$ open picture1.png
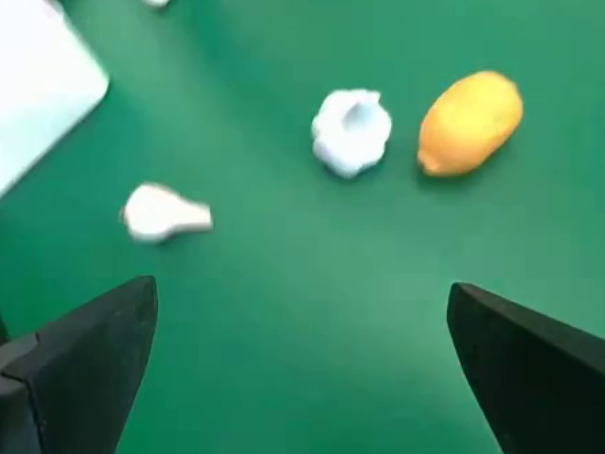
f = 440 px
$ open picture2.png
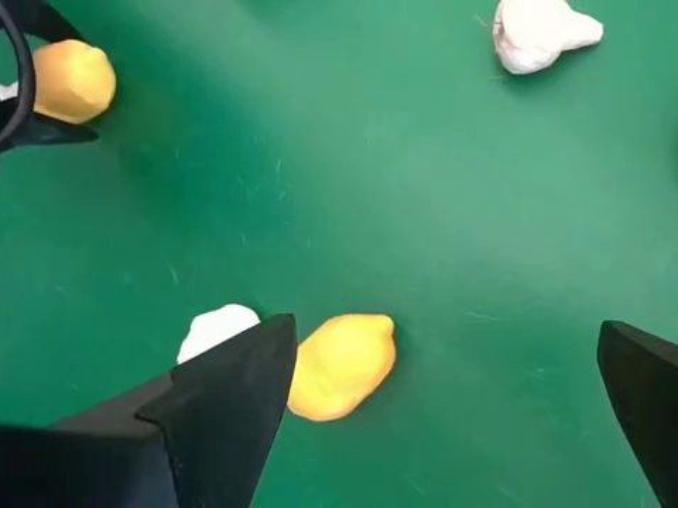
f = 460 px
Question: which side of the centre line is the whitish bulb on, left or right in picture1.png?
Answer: left

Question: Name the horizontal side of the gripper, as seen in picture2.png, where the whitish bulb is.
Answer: right

